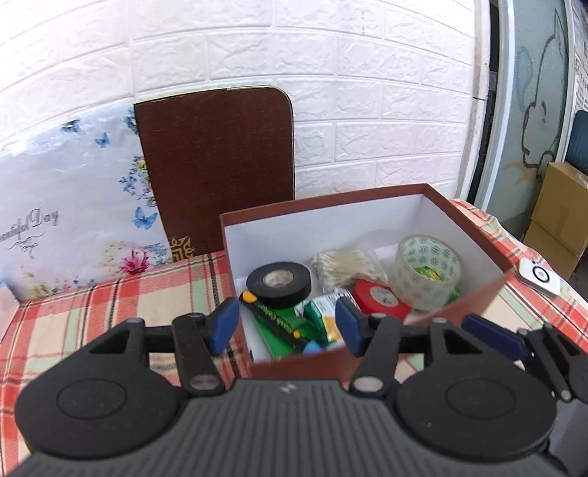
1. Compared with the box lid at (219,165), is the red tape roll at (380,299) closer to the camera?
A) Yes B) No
A) Yes
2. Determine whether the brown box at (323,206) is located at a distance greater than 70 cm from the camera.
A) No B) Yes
A) No
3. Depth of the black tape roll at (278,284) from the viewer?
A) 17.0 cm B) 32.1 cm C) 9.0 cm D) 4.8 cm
B) 32.1 cm
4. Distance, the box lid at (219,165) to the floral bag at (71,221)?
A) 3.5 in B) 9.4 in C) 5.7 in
B) 9.4 in
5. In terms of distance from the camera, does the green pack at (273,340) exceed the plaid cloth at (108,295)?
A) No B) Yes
A) No
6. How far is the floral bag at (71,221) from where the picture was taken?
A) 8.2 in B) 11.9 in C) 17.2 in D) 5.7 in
B) 11.9 in
